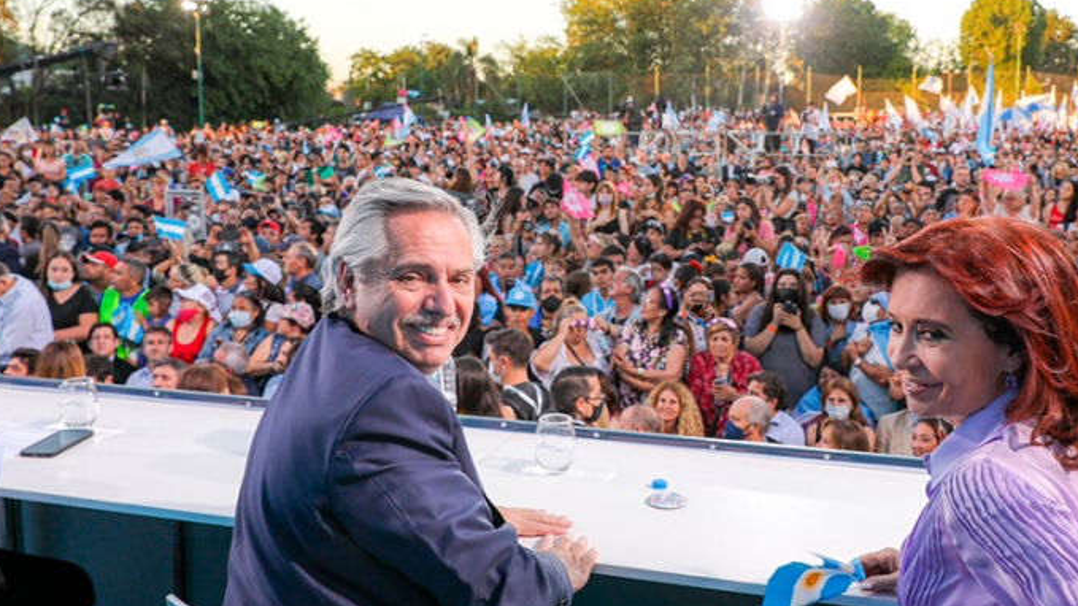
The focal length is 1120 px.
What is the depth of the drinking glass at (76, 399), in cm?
296.1
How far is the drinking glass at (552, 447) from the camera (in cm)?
269.5
